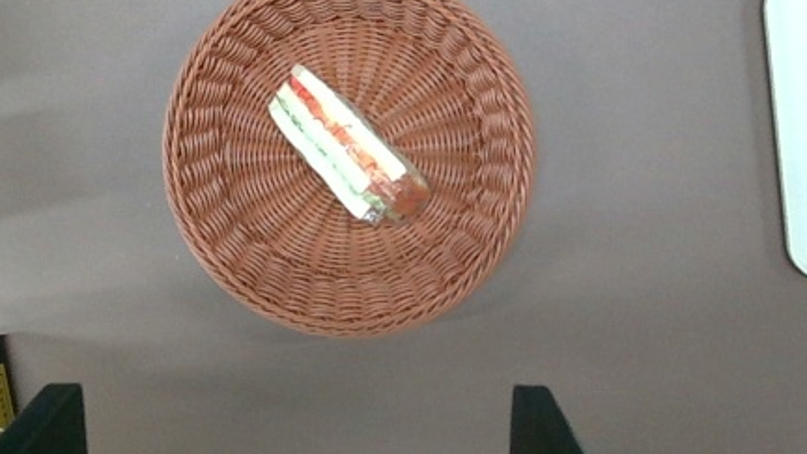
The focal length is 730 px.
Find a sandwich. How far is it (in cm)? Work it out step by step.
Location: (348, 148)
Edge pixels: (320, 174), (368, 125)
Span in the image = √((368 − 320)² + (174 − 125)²) = 69 px
Real span ≈ 5.0 cm
Distance = focal length × real span / span in the image = 730 × 5.0 / 69 = 52.9 cm
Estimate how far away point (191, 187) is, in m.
0.59
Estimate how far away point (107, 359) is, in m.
0.66
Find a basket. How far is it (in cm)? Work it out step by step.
Location: (223, 195)
Edge pixels: (163, 150), (533, 150)
Span in the image = 533 − 163 = 370 px
Real span ≈ 29.1 cm
Distance = focal length × real span / span in the image = 730 × 29.1 / 370 = 57.4 cm
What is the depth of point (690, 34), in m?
0.60
